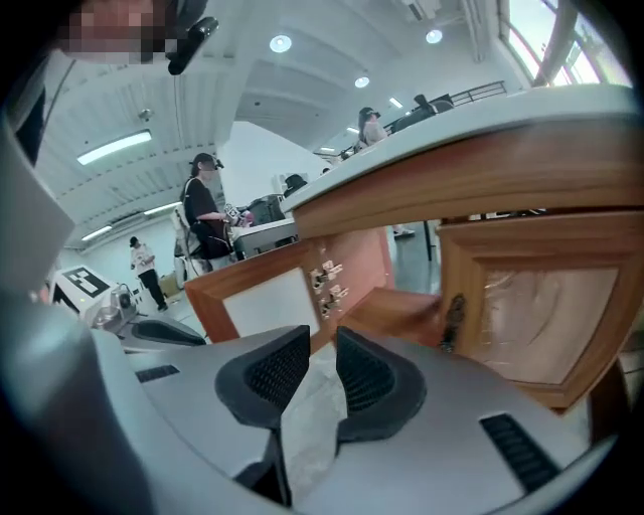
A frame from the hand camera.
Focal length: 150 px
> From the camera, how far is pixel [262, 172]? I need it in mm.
3205 mm
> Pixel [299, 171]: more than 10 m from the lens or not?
nope
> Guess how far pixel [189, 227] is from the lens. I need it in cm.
90.4 cm
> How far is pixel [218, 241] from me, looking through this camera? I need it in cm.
103.7 cm
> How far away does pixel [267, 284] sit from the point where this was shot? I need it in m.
0.289 m
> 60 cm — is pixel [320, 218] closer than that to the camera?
yep
